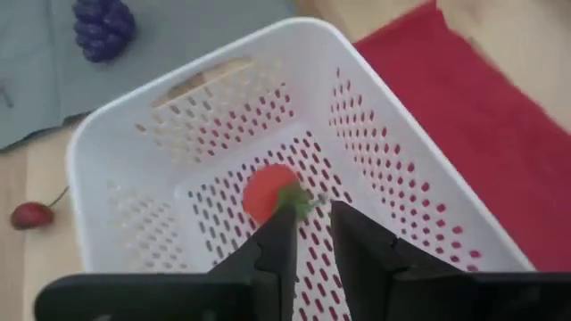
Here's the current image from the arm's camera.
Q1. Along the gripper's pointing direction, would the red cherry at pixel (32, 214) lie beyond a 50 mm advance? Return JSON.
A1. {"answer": true}

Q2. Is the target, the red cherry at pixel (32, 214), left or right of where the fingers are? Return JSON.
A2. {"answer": "left"}

